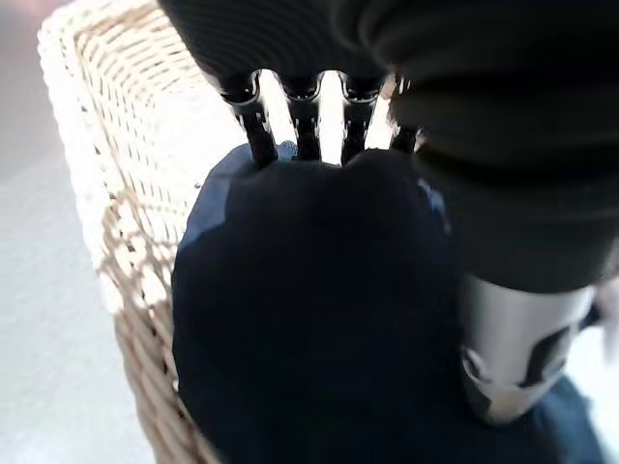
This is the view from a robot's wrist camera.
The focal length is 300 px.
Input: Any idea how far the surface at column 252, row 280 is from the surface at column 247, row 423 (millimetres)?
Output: It comes to 47 mm.
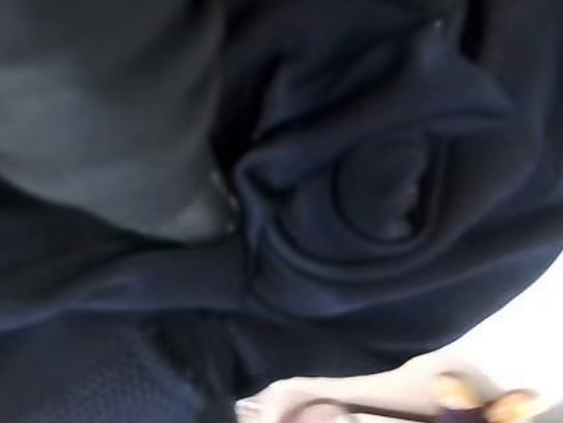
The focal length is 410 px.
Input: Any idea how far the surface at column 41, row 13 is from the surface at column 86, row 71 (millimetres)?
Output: It comes to 14 mm.
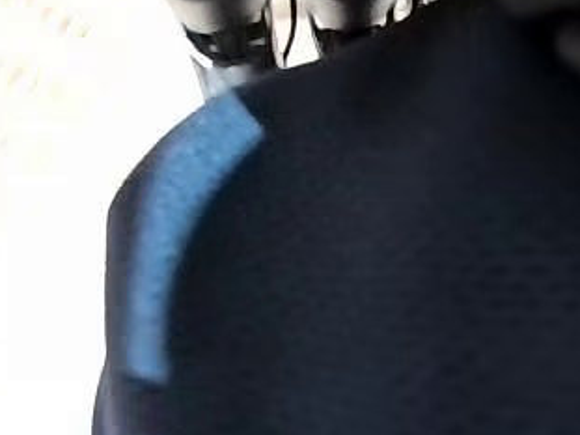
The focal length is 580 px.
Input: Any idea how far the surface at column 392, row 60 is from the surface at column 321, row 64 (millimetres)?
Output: It comes to 10 mm.
